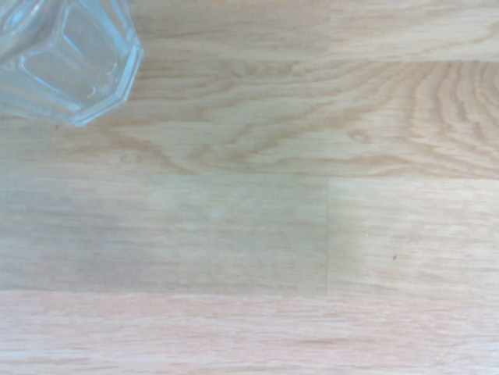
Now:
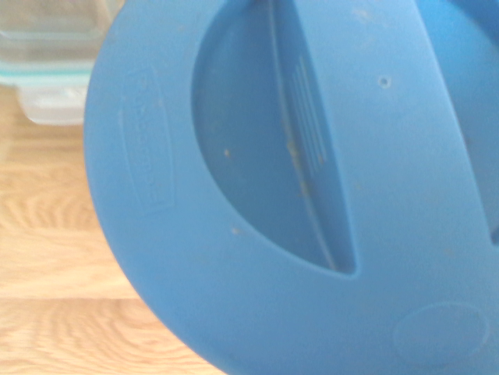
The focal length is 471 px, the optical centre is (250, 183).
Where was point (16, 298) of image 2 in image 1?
[369, 64]
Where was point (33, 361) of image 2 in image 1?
[407, 160]
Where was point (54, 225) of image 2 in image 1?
out of view
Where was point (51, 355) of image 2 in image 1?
[433, 151]
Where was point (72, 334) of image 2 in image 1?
[465, 120]
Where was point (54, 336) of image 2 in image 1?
[436, 122]
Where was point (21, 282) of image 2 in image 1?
[374, 38]
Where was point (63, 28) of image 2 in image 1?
out of view
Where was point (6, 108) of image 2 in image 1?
out of view
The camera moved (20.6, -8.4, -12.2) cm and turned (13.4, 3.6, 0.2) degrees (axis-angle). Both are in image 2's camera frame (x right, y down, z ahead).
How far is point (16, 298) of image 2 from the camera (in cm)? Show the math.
Match in image 1: (369, 64)
Lens distortion: small
Without the rotation = (369, 64) rotated by (-13.4, -3.6, -0.2) degrees = (335, 177)
Disparity in x = 335 − 16 = 319 px
Pixels from centre = 335 − 250 = 85 px
Depth = (focal length × move right − pixels from centre × move ahead) ÷ disparity = (471 × 20.6 − 85 × (-12.2)) ÷ 319 = (9702.6 − (-1037)) ÷ 319 = 10739.6 ÷ 319 = 33.7 cm
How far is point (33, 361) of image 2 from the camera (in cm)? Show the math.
Match in image 1: (407, 160)
Lens distortion: small
Without the rotation = (407, 160) rotated by (-13.4, -3.6, -0.2) degrees = (377, 270)
Disparity in x = 377 − 33 = 344 px
Pixels from centre = 377 − 250 = 127 px
Depth = (focal length × move right − pixels from centre × move ahead) ÷ disparity = (471 × 20.6 − 127 × (-12.2)) ÷ 344 = (9702.6 − (-1549.4)) ÷ 344 = 11252 ÷ 344 = 32.7 cm
